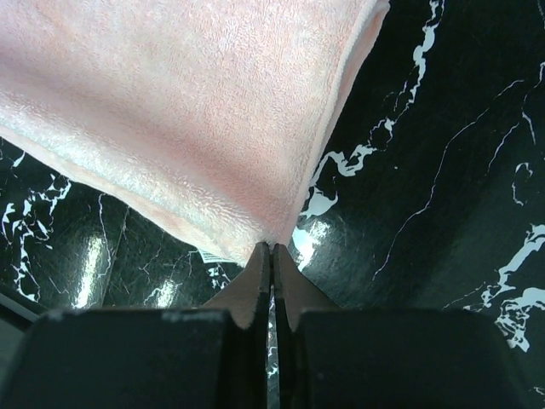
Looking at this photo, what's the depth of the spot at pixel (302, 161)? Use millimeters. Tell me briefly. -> Around 173 millimetres.
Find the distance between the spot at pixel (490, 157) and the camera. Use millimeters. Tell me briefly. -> It's 174 millimetres away.
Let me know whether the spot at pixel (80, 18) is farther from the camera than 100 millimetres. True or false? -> True.
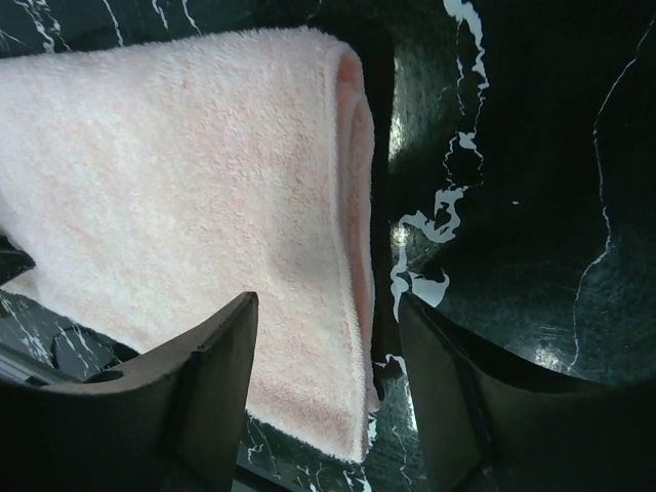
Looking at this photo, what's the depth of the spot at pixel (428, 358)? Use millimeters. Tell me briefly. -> Around 105 millimetres.
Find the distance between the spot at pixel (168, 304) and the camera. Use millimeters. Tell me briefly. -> It's 229 millimetres away.
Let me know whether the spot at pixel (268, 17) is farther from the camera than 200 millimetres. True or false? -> False.
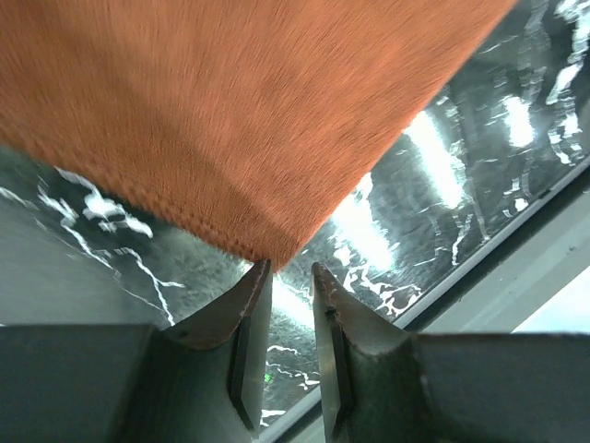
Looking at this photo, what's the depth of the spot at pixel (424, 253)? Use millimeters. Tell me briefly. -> Around 231 millimetres.
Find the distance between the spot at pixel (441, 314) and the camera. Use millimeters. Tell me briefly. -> It's 282 millimetres away.
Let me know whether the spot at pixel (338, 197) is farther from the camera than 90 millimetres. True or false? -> True.
